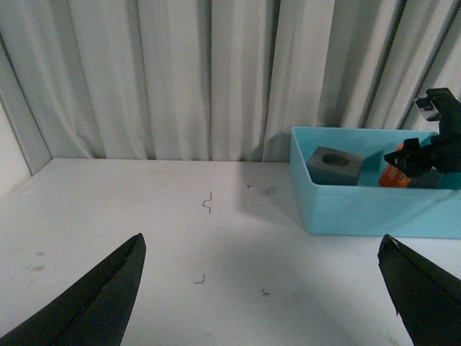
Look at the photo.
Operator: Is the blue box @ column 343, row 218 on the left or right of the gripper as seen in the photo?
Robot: right
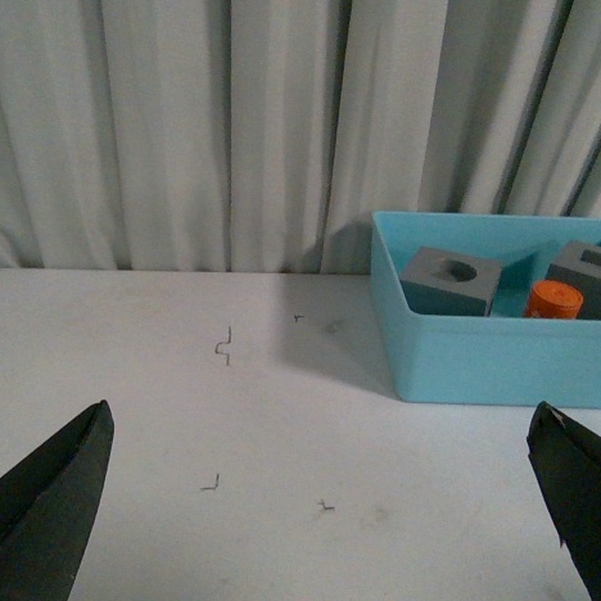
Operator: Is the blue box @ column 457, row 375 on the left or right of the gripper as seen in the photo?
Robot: right
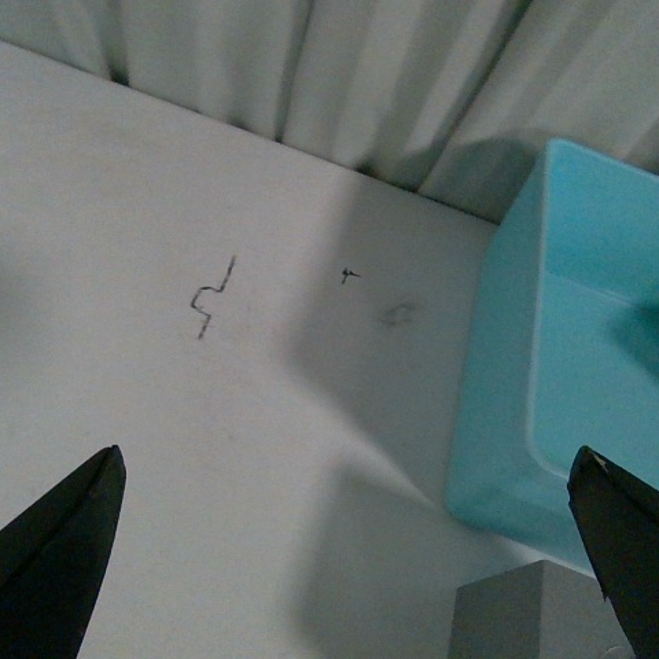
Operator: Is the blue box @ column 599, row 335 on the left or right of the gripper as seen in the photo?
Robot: right
